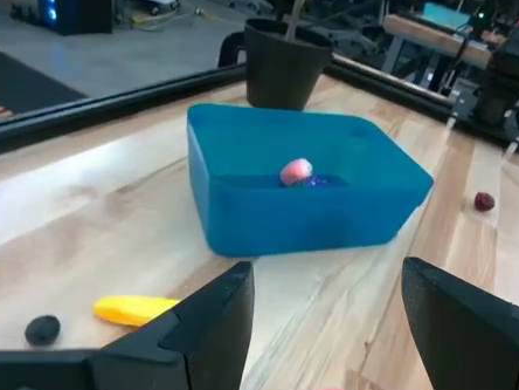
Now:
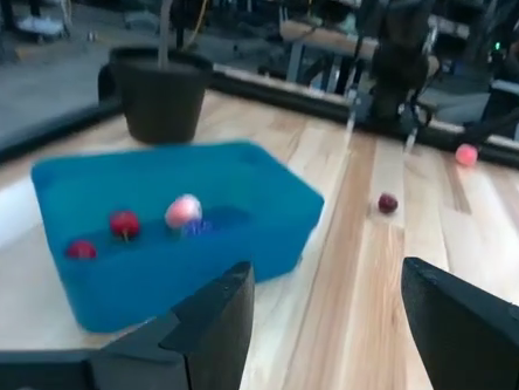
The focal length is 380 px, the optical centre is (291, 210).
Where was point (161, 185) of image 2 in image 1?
[282, 145]
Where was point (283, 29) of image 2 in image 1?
[384, 22]
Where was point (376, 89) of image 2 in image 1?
[483, 91]
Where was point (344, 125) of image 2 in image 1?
[443, 122]
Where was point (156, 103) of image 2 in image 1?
[278, 73]
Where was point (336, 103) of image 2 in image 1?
[437, 99]
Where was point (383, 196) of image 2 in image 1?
[481, 195]
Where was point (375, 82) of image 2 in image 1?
[480, 85]
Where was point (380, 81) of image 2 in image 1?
[491, 82]
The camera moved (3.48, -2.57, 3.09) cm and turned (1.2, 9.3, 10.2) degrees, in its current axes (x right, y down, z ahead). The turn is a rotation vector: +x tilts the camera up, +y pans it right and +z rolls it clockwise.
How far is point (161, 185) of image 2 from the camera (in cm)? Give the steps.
Same point in image 1: (282, 145)
Lens distortion: small
With the camera's turn undone = (282, 145) rotated by (-1.2, -9.3, -10.2) degrees = (209, 160)
Parallax in x = 209 - 161 = 48 px
Pixels from centre = 209 - 291 = -82 px
Depth = (focal length × move right - pixels from centre × move ahead) / parallax = (380 × 3.48 - (-82) × 3.09) / 48 = (1322.4 - (-253.38)) / 48 = 1575.78 / 48 = 32.8 cm
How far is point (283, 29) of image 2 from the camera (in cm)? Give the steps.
Same point in image 1: (384, 22)
Lens distortion: small
With the camera's turn undone = (384, 22) rotated by (-1.2, -9.3, -10.2) degrees = (288, 28)
Parallax in x = 288 - 283 = 5 px, too small to triangulate
Estimated depth ≈ 194.1 cm
